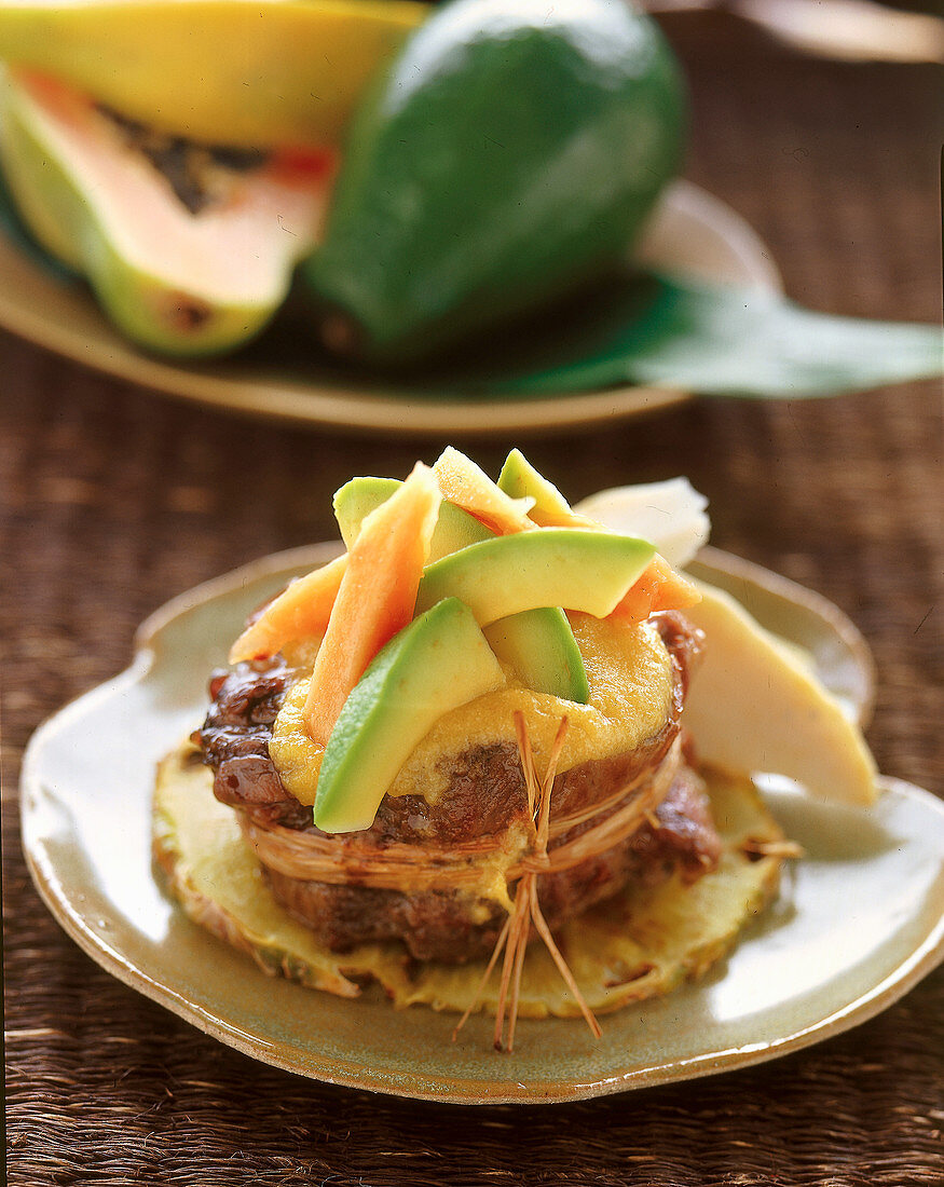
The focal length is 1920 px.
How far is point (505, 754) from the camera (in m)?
0.31
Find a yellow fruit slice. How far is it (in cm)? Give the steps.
Location: (590, 941)
Edge pixels: (167, 885), (752, 917)
Span in pixels = sqrt((752 - 167)^2 + (917 - 885)^2) = 586 px
Real span: about 10.4 cm
Distance from the camera = focal length * real span / span in pixels = 1920 * 10.4 / 586 = 34.1 cm
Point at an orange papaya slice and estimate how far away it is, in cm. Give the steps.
Location: (372, 596)
Edge pixels: (313, 740), (428, 467)
Span in pixels = sqrt((428 - 313)^2 + (740 - 467)^2) = 296 px
Real span: about 4.6 cm
Distance from the camera = focal length * real span / span in pixels = 1920 * 4.6 / 296 = 29.8 cm
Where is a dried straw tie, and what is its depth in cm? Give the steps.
Location: (529, 903)
Edge pixels: (509, 1051), (562, 719)
Span in pixels = sqrt((562 - 509)^2 + (1051 - 719)^2) = 336 px
Real span: about 5.6 cm
Distance from the camera = focal length * real span / span in pixels = 1920 * 5.6 / 336 = 32.0 cm
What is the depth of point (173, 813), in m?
0.36
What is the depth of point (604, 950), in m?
0.34
